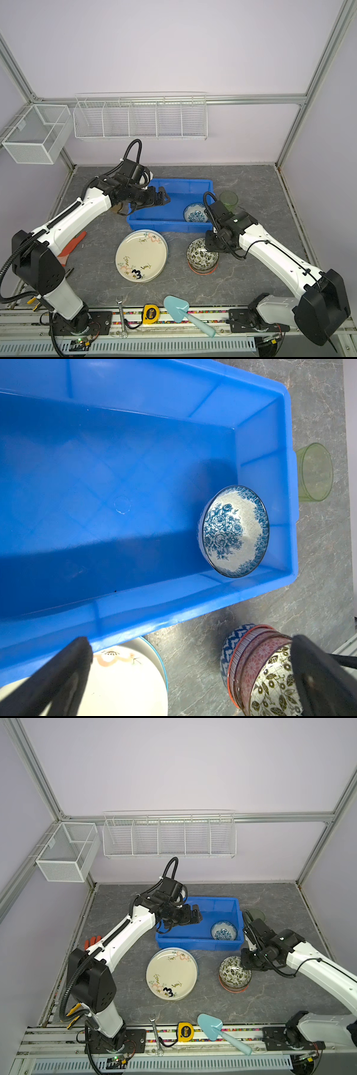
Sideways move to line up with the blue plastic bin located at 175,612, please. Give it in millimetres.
left 9 millimeters
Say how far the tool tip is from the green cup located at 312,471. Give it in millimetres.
313 millimeters
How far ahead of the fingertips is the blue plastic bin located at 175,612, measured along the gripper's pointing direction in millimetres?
83 millimeters
